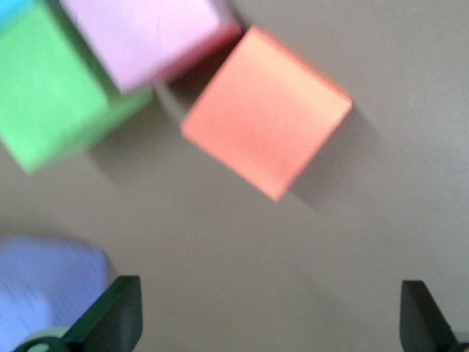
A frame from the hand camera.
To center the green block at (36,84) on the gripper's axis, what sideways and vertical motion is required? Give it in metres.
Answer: left 0.120 m / up 0.083 m
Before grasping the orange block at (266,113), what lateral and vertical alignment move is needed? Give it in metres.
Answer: left 0.005 m / up 0.069 m
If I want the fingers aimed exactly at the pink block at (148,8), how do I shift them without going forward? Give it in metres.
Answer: left 0.061 m / up 0.118 m
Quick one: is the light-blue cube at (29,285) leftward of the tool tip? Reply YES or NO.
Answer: YES
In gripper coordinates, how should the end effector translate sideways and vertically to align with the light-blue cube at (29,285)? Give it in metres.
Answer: left 0.148 m / down 0.033 m
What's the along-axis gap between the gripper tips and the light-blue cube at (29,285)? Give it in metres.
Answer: about 0.088 m
